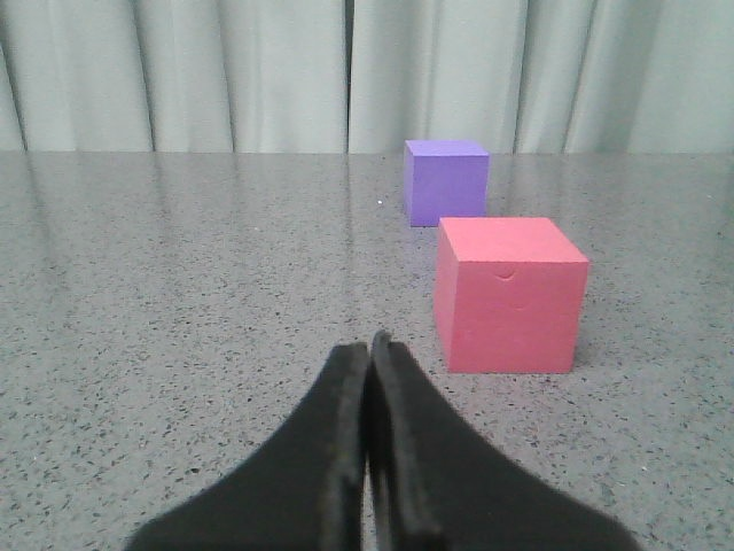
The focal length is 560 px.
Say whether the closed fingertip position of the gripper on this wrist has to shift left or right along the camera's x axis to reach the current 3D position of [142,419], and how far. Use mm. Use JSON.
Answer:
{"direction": "left", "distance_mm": 95}

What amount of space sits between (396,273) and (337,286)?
44 mm

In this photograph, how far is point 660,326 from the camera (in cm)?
32.4

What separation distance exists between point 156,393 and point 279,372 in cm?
5.6

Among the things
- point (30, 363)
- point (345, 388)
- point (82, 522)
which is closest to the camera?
point (345, 388)

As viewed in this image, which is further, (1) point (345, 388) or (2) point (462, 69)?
(2) point (462, 69)

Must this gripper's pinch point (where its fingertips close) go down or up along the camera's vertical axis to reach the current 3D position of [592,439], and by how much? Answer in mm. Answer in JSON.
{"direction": "down", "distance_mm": 44}

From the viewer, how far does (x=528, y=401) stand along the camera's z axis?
0.259m

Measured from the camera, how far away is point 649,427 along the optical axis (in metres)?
0.244

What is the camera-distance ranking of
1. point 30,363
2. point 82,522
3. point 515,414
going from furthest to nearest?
point 30,363 → point 515,414 → point 82,522

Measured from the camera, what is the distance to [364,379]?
0.323 feet

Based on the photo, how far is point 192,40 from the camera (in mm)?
632

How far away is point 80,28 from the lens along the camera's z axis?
24.37 inches

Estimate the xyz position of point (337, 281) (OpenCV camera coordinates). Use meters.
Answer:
(-0.020, 0.019, 0.369)

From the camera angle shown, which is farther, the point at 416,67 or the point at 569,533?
the point at 416,67

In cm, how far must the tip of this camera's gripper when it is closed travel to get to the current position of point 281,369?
16.9

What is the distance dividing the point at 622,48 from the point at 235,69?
1.486 feet

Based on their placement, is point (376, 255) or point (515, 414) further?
point (376, 255)

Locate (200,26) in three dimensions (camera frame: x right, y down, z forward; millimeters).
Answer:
(-185, -248, 628)

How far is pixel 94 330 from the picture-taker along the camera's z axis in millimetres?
308

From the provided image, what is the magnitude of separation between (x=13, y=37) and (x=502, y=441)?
67.5 cm

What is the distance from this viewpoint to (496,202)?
0.531 meters

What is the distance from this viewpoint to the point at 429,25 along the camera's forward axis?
655 mm

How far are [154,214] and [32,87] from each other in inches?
11.99

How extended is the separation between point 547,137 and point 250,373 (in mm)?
554

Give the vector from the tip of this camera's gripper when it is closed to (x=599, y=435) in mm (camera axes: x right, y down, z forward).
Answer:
(97, 44, 123)

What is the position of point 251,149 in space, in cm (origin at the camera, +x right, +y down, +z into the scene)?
(-14.3, -12.7, 69.8)
